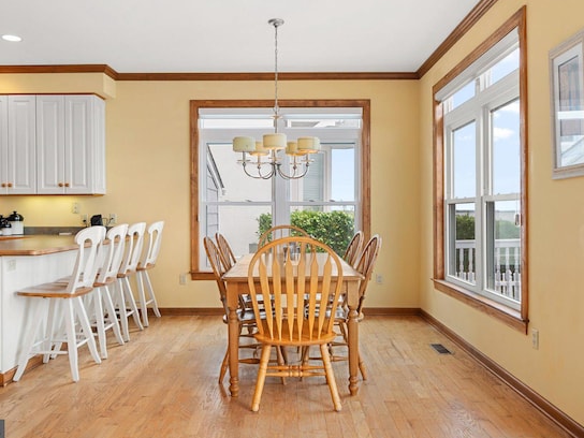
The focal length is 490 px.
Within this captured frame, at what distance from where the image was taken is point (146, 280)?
16.6ft

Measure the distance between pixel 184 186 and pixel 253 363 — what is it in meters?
2.80

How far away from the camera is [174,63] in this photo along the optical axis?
500 centimetres

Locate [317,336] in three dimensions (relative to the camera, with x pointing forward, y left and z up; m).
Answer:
(2.71, -0.14, -0.64)

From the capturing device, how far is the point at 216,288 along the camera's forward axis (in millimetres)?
5361

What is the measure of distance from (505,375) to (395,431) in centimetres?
113

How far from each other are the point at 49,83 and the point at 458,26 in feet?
13.1

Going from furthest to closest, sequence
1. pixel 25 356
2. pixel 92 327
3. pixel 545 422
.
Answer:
pixel 92 327
pixel 25 356
pixel 545 422

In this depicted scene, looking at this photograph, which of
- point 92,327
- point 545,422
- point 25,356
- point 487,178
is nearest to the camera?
point 545,422

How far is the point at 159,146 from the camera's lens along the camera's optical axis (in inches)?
211

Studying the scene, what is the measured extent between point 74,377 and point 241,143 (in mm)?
1928

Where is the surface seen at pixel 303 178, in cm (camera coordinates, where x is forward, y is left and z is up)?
(556, -12, 45)

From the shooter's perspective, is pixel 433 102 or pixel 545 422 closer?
pixel 545 422

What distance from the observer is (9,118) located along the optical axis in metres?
5.06

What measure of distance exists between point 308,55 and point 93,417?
359cm

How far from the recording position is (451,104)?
4640 mm

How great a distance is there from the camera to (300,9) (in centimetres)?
367

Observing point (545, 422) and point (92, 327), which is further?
point (92, 327)

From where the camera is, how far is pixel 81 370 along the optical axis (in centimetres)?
340

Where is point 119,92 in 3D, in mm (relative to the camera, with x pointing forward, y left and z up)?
(5334, 1885, 1379)

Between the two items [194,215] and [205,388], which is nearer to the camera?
[205,388]

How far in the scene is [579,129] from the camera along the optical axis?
2.41m

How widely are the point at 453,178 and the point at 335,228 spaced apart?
1454 mm
